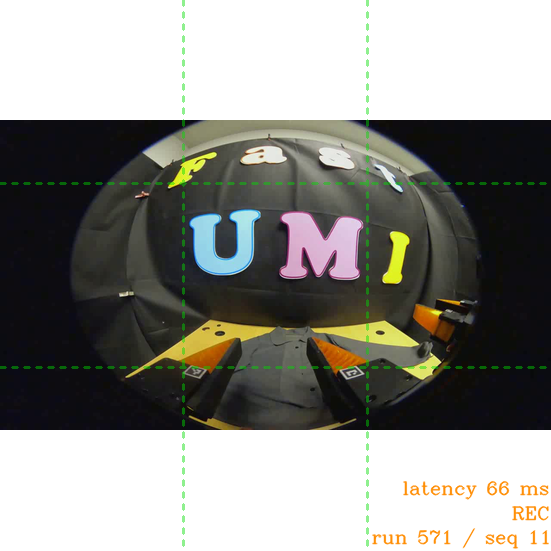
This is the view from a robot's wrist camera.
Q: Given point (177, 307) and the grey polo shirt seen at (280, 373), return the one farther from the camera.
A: point (177, 307)
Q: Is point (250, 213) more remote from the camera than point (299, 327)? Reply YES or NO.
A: NO
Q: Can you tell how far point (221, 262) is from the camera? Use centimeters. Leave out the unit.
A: 56.4
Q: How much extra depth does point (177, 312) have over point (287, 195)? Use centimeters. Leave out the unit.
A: 17.1
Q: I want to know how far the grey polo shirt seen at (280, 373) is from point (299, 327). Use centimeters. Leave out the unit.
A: 34.7
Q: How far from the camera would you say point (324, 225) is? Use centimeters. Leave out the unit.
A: 48.6
